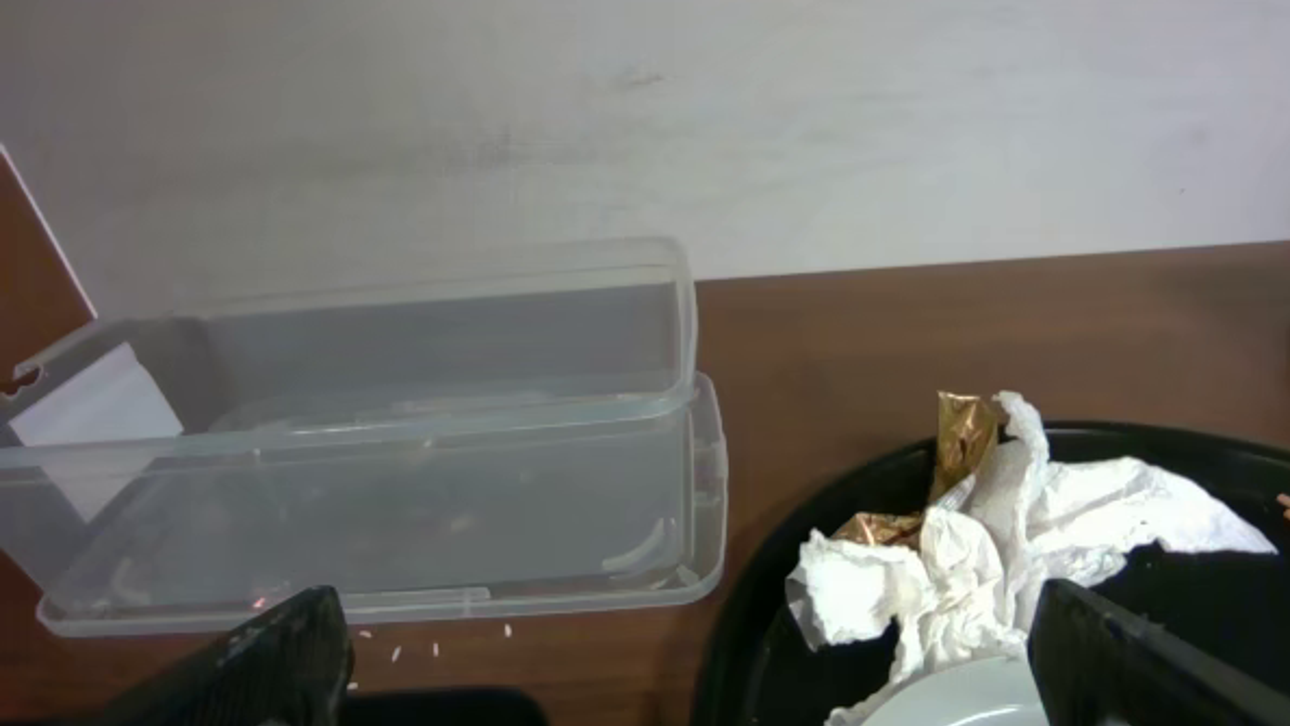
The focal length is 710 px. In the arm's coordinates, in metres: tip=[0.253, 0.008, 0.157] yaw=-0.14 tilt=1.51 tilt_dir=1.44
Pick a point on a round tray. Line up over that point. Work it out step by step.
Round tray: pixel (1284, 612)
Going straight down, the gripper lands: below the image
Gap right in the image ≈ 0.228 m
Gap up in the image ≈ 0.132 m
Image right, in the arm's axes = (cos(yaw), sin(yaw)) = (cos(-0.14), sin(-0.14)) = (0.990, -0.140)
Image up, in the arm's axes = (-sin(yaw), cos(yaw)) = (0.140, 0.990)
Move = gap right * image right + gap up * image up = 0.228 * (0.990, -0.140) + 0.132 * (0.140, 0.990) = (0.244, 0.099) m
Goal = tip + move = (0.253, 0.008) + (0.244, 0.099) = (0.497, 0.107) m
Distance to move = sqrt(0.244^2 + 0.099^2) = 0.263 m
Lined up to begin with (within 0.02 m)? 0.263 >= 0.02, so no
